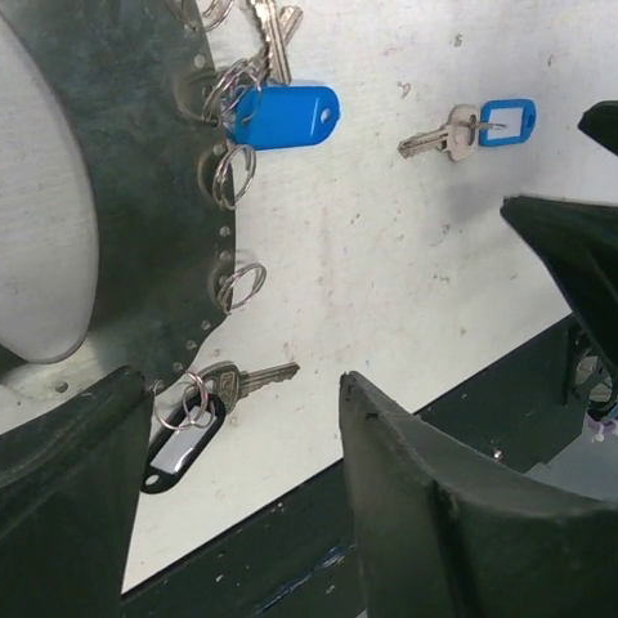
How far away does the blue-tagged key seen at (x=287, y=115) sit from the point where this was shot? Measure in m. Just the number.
0.201

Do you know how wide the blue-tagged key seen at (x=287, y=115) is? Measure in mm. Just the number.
21

